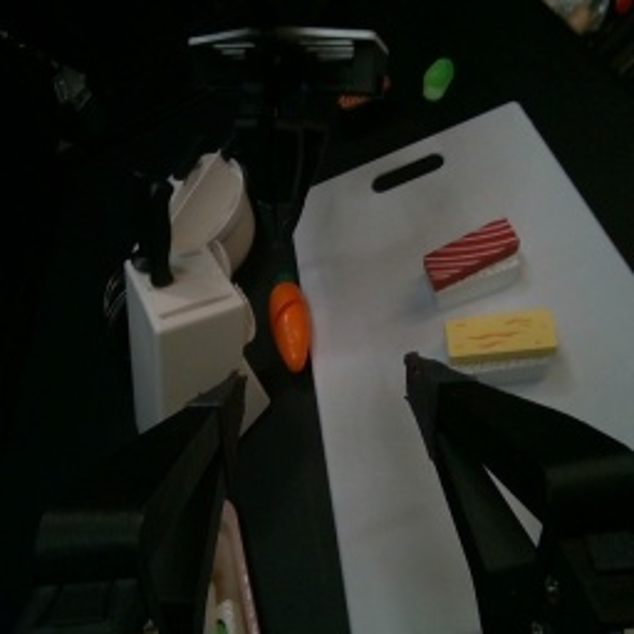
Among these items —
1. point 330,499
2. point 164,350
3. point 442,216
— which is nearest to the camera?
point 164,350

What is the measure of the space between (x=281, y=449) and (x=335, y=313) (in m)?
0.11

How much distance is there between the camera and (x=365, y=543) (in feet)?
0.94

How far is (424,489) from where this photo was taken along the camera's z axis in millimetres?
295

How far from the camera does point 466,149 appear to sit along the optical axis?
435mm

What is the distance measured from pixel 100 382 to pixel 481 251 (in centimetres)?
40.2

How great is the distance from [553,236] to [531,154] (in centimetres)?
8.7

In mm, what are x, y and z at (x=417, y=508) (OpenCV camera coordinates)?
(74, 106, 290)

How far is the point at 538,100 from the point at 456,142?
0.10 meters

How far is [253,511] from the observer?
0.32 m

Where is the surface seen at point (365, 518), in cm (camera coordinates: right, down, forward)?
(3.6, 11.4, 29.5)

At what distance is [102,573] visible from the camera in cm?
6.8

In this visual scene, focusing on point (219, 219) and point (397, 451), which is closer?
point (397, 451)

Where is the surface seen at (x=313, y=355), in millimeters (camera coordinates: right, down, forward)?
(-5, 25, 368)

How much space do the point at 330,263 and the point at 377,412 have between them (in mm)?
137

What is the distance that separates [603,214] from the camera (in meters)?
0.36

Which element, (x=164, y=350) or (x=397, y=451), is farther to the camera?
(x=397, y=451)

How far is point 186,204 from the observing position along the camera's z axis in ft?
1.37

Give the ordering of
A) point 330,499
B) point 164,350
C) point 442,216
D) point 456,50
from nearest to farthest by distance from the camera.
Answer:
point 164,350
point 330,499
point 442,216
point 456,50

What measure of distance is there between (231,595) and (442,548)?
0.15m

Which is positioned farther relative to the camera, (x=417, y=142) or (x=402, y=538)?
(x=417, y=142)

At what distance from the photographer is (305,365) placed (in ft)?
1.20

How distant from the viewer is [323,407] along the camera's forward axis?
1.125ft
